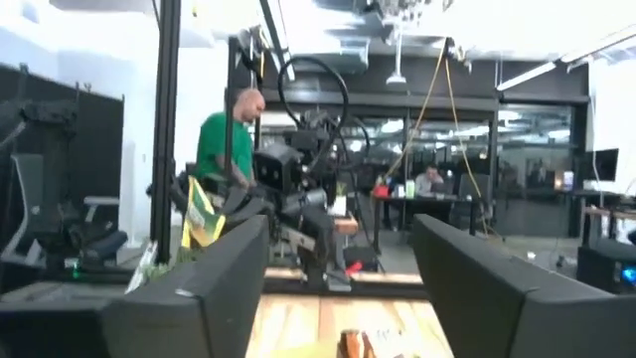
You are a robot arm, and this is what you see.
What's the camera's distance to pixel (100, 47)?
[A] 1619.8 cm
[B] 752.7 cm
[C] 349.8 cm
[C]
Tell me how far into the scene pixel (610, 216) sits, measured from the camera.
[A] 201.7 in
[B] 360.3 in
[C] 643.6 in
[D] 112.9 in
[D]
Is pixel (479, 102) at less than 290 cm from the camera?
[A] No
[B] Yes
[A]
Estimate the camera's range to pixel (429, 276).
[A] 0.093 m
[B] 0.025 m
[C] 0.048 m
[A]
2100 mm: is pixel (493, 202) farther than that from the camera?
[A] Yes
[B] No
[A]
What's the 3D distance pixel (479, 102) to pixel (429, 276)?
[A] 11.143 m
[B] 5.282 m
[B]
